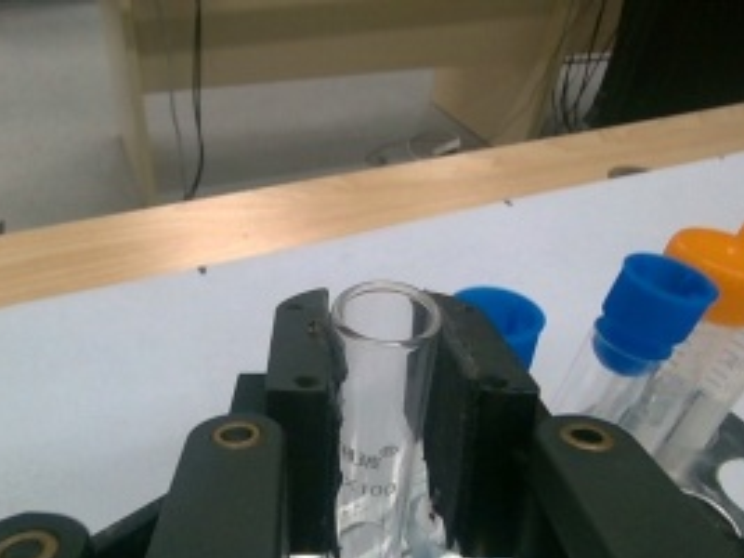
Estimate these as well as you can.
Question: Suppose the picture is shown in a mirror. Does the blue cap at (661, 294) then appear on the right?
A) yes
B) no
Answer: B)

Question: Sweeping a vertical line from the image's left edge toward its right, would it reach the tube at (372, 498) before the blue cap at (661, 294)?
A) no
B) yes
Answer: B)

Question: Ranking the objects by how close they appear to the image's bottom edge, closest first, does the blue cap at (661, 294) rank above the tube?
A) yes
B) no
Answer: B)

